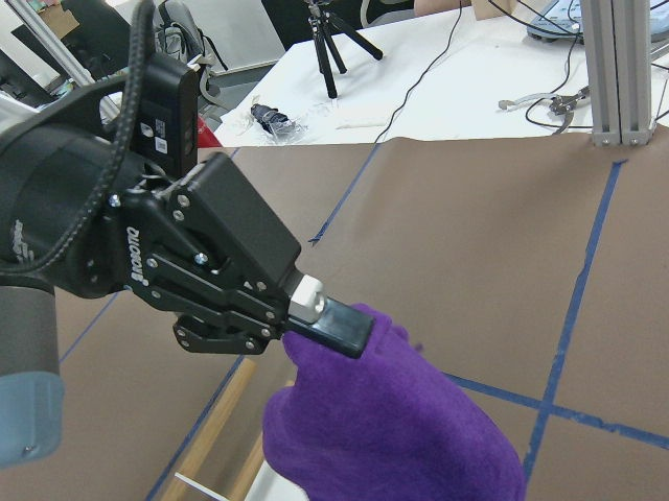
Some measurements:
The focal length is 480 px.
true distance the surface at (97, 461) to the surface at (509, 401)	22 inches.
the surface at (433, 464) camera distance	9 inches.
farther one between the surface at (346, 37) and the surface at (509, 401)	The surface at (346, 37).
